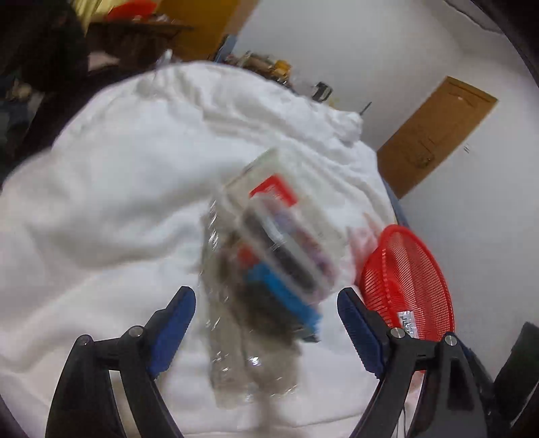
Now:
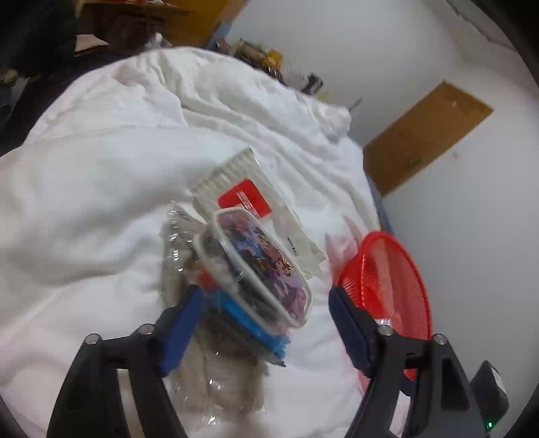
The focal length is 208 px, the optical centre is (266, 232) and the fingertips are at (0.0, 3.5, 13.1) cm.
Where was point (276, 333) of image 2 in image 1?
[310, 308]
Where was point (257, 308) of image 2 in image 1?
[292, 282]
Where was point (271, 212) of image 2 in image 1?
[298, 202]
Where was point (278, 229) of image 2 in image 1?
[305, 217]
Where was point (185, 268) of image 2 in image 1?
[225, 248]
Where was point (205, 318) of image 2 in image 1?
[243, 295]
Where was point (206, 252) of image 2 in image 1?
[247, 230]
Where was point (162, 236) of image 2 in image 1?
[201, 224]
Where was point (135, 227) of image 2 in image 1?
[176, 216]
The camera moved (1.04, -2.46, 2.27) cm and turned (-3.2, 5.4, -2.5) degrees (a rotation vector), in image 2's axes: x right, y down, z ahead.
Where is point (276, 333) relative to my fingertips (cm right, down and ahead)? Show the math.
In image 1: (310, 308)
Lens distortion: too large to triangulate
Estimated depth ≈ 13.7 cm
Right of the camera ≈ 0.7 cm
Down from the camera ≈ 7.3 cm
From the fingertips = (right, down, depth) - fingertips = (0.7, 7.3, 13.7) - (0.0, 3.5, 13.1) = (0.7, 3.8, 0.6) cm
Between the fingers? no
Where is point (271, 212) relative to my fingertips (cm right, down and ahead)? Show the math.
In image 1: (298, 202)
Lens distortion: small
With the camera's turn undone = (298, 202) rotated by (3.2, -5.4, 2.5) degrees = (280, 191)
Shift in y = 191 - 212 = -21 px
Pixels from centre = 191 - 232 = -41 px
Depth = (focal length * move down - pixels from centre * move ahead) / shift = (208 * (-2.46) - (-41) * 2.27) / (-21) = (-511.68 - (-93.07)) / (-21) = -418.61 / (-21) = 19.9 cm
Right of the camera = (x - centre x) * depth / focal length = (271 - 266) * 19.9 / 208 = 0.5 cm
Down from the camera = (y - centre y) * depth / focal length = (212 - 232) * 19.9 / 208 = -1.9 cm
From the fingertips = (right, down, depth) - fingertips = (0.5, -1.9, 19.9) - (0.0, 3.5, 13.1) = (0.5, -5.4, 6.8) cm
Between the fingers? no
